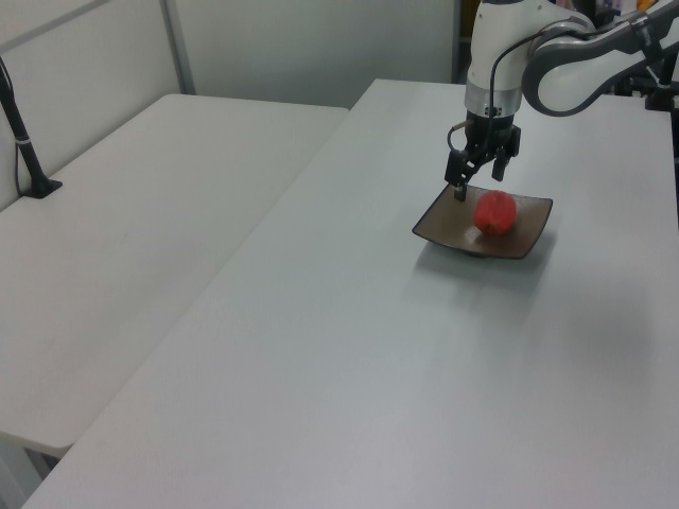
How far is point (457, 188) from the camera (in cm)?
110.6
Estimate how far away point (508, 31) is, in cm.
90.2
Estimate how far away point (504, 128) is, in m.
1.024
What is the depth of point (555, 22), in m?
0.905
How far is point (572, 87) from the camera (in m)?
0.845
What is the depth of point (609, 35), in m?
0.821
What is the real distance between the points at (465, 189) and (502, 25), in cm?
28.9
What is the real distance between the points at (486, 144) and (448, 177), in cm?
8.5
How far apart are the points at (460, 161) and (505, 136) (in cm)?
8.0
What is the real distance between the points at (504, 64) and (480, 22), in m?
0.068
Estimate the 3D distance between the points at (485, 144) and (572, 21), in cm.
22.2
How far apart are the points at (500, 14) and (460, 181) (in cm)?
28.7
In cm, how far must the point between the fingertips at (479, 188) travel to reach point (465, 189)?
5.6
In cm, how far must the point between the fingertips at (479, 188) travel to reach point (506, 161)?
6.5
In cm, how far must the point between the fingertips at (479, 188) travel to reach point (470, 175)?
6.9
